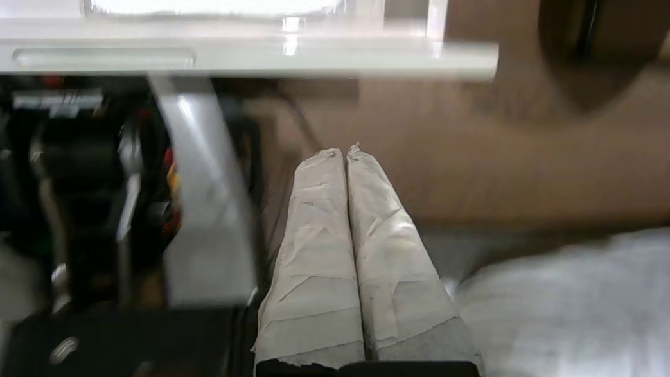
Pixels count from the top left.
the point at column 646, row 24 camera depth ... 92.0 cm.
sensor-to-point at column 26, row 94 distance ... 57.9 cm.
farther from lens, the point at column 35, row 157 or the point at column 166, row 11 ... The point at column 35, row 157.
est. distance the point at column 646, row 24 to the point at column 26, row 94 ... 120.0 cm.
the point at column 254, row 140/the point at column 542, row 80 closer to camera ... The point at column 254, row 140.
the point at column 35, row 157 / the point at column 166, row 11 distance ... 42.3 cm.
